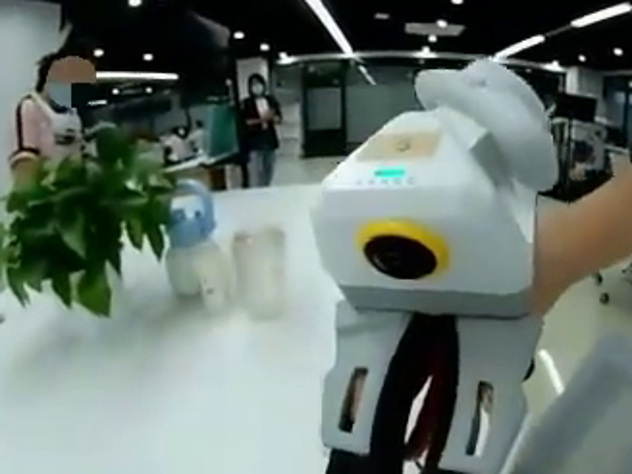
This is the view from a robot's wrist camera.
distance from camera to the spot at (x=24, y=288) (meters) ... 0.539
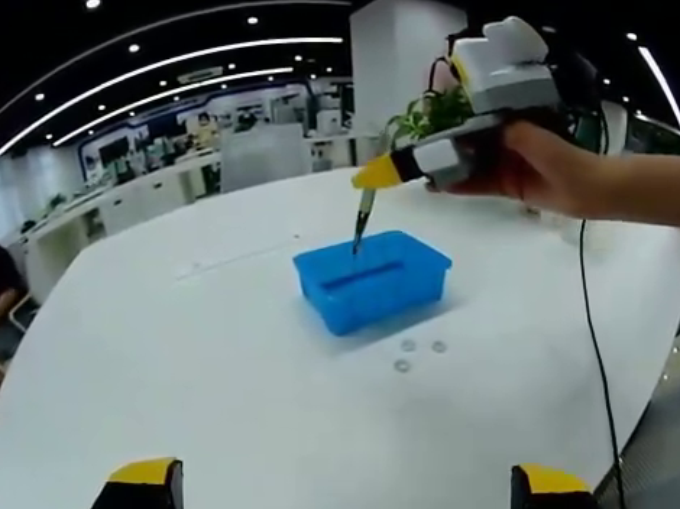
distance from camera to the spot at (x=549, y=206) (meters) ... 0.207
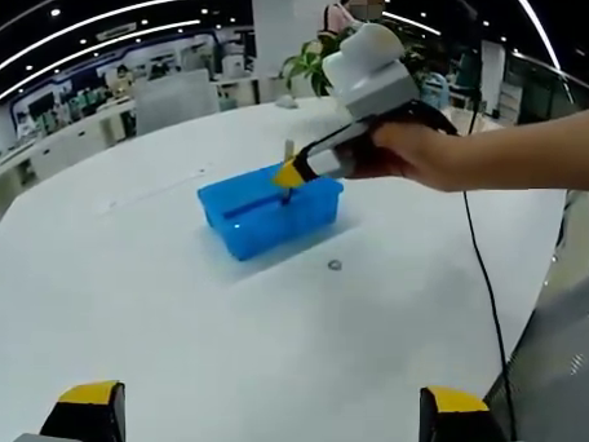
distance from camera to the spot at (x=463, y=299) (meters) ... 0.265
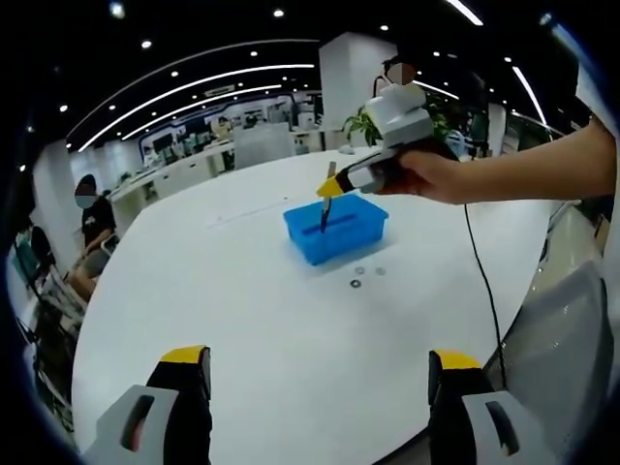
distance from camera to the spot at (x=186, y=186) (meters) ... 2.004
